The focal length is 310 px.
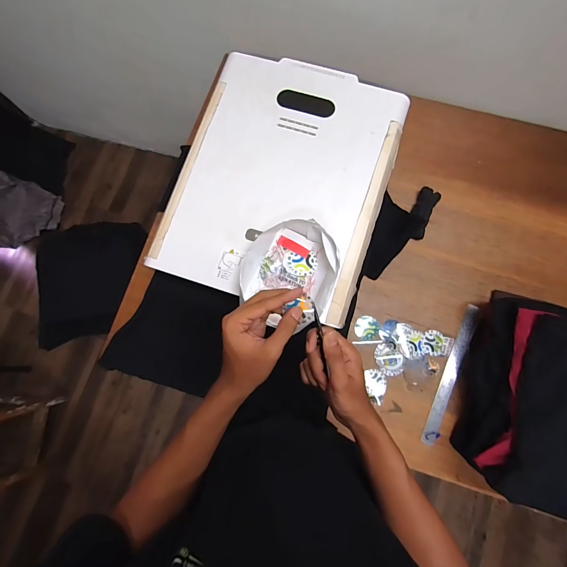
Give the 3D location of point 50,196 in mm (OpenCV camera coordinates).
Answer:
(-1283, -480, 1732)

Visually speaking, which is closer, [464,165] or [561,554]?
[464,165]

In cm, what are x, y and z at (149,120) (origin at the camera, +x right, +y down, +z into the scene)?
(-71.6, -87.1, 167.8)

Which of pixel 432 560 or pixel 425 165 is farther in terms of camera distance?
pixel 425 165

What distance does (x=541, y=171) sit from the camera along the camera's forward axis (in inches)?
30.82

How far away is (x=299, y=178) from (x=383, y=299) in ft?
1.114

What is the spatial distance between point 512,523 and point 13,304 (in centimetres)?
250.9

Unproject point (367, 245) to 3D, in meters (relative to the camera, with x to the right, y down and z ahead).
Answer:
(0.163, -0.074, 0.609)

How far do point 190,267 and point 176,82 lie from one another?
161.3cm

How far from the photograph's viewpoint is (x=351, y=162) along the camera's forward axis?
628mm

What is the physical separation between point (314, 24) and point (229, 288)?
96.1 cm

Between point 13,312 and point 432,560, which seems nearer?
point 432,560

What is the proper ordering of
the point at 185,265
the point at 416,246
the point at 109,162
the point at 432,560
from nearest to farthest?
the point at 432,560 → the point at 185,265 → the point at 416,246 → the point at 109,162

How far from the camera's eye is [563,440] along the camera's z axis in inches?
22.46

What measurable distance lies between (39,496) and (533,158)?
7.317 ft

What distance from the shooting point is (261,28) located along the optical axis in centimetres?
101.1

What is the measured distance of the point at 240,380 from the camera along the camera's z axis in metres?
0.370

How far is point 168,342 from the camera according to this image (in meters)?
0.683

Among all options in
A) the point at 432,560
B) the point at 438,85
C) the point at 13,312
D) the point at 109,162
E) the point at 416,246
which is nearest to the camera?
the point at 432,560

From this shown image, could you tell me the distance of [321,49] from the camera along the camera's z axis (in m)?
1.056

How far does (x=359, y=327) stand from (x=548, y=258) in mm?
467

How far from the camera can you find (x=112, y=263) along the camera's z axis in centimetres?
116.9

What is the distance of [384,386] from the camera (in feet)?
2.345
